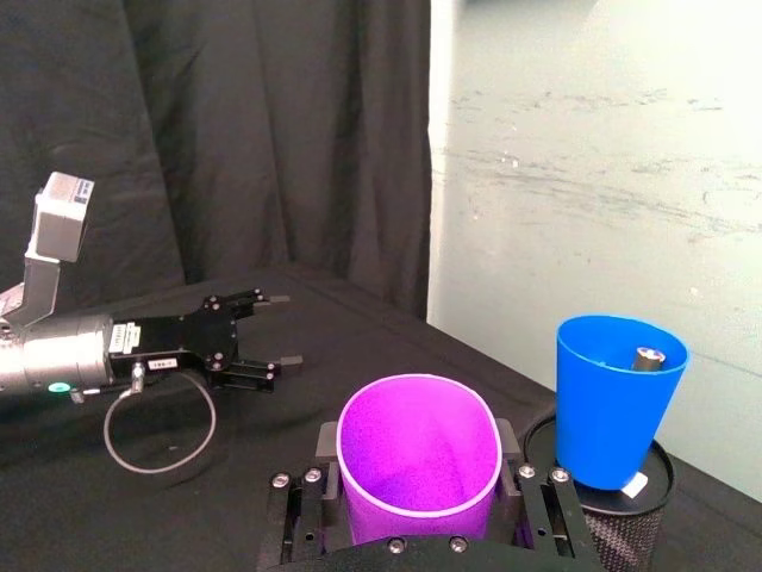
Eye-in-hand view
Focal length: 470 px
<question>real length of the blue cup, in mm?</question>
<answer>93</answer>
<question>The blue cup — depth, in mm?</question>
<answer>224</answer>
